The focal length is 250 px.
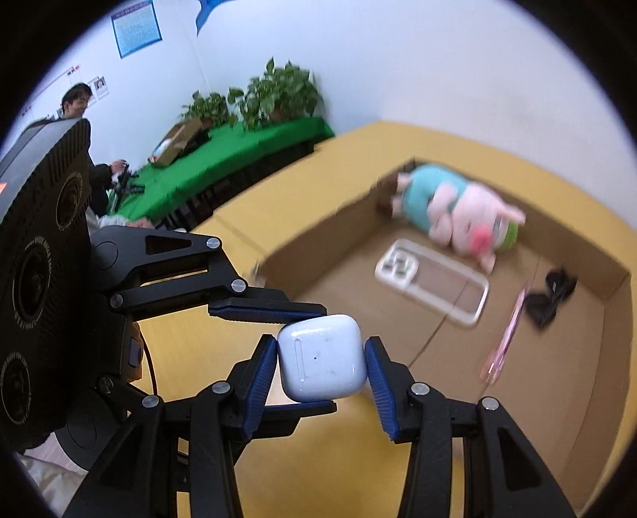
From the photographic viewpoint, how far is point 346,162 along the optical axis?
597 mm

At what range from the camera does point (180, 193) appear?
2.630 ft

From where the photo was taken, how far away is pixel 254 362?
92 mm

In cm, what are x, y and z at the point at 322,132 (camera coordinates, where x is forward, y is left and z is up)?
(111.2, -1.2, 74.4)

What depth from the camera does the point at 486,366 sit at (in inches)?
8.38

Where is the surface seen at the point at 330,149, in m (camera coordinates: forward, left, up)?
(0.686, -0.031, 0.393)

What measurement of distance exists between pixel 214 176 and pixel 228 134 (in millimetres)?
591

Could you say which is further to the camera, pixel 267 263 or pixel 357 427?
pixel 267 263

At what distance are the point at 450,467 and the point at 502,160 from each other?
812 millimetres

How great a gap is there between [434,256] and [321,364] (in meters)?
0.276

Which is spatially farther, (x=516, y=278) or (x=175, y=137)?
(x=175, y=137)

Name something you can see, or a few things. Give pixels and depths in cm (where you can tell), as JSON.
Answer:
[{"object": "pink strip", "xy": [506, 337], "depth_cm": 21.8}, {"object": "white earbud case", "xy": [321, 357], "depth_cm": 10.8}, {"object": "clear phone case", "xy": [432, 281]}, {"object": "black clip", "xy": [552, 295]}, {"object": "seated person", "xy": [80, 108]}, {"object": "teal shirt", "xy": [421, 194], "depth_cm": 30.7}]

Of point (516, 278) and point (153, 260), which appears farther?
point (516, 278)

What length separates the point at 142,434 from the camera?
0.151ft

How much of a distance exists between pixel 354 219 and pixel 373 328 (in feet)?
0.511

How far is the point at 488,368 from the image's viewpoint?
0.211 meters

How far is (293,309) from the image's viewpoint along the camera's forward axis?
11.9cm

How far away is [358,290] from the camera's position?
0.316m
